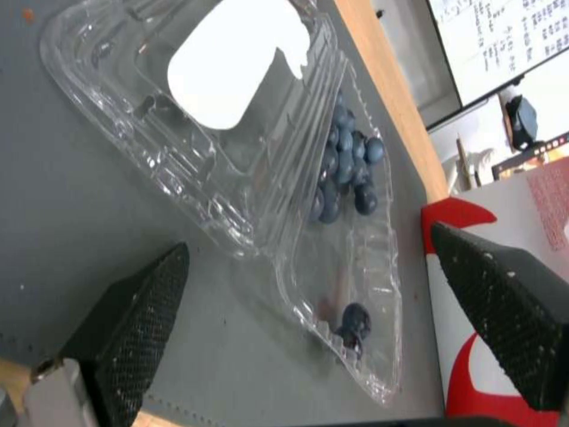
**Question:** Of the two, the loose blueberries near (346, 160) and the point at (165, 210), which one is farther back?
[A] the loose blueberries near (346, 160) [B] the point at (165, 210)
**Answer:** [A]

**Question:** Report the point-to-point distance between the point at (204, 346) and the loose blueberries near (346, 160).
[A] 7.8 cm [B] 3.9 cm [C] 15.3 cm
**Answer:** [C]

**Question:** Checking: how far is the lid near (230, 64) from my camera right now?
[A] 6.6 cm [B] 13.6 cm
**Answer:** [B]

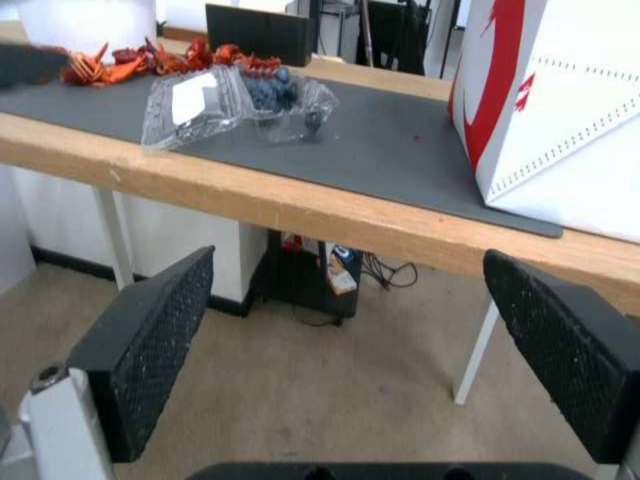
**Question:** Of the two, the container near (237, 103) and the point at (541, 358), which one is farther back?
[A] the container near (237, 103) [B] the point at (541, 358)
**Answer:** [A]

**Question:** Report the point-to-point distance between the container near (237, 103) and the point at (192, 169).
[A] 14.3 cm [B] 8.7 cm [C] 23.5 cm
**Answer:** [B]

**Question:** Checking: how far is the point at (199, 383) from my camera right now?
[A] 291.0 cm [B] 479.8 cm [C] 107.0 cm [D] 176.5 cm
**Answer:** [C]

